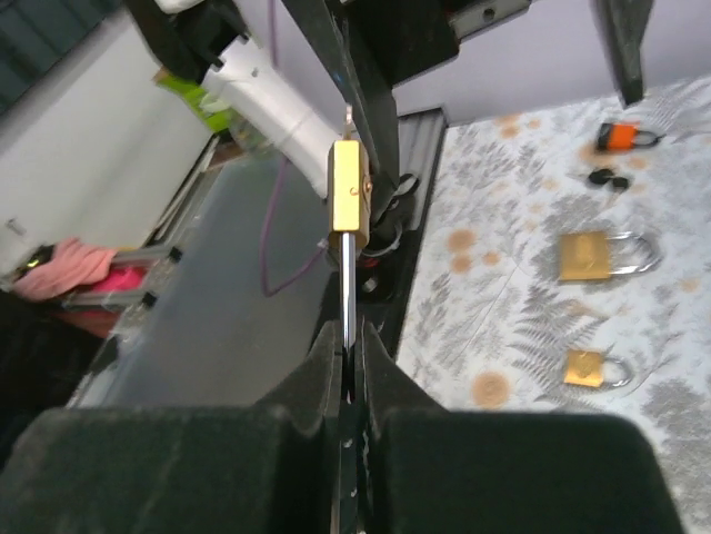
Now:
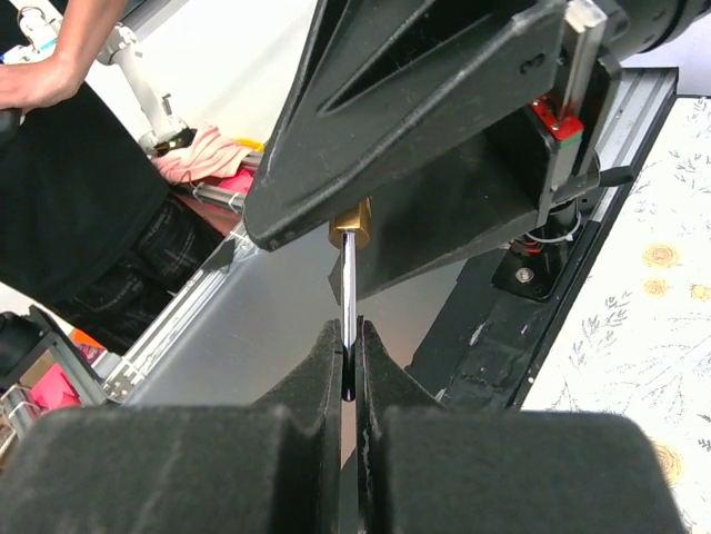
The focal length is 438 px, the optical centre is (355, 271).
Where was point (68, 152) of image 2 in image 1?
out of view
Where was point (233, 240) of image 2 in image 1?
[115, 338]
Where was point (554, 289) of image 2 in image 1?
[395, 290]
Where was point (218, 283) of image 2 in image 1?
[108, 382]
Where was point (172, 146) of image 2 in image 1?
[32, 266]
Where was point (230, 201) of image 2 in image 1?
[104, 302]
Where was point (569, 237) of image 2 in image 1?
[394, 246]
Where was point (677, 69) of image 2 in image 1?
[441, 108]
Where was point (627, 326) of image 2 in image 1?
[449, 299]
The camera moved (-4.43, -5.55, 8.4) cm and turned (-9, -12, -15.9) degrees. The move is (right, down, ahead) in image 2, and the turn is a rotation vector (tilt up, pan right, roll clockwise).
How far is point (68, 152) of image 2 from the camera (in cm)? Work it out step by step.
Same point in image 1: out of view, so can't triangulate
Estimated depth ≈ 77.4 cm
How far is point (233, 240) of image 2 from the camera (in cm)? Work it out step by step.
Same point in image 1: (115, 338)
Lens distortion: small
With the camera's turn undone = (115, 338) rotated by (9, 12, 15.9) degrees = (224, 216)
Disparity in y = 216 - 240 = -24 px
Pixels from centre = 216 - 271 = -55 px
Depth = (focal length * move down - pixels from centre * move ahead) / disparity = (438 * (-5.55) - (-55) * 8.4) / (-24) = (-2430.9 - (-462)) / (-24) = -1968.9 / (-24) = 82.0 cm
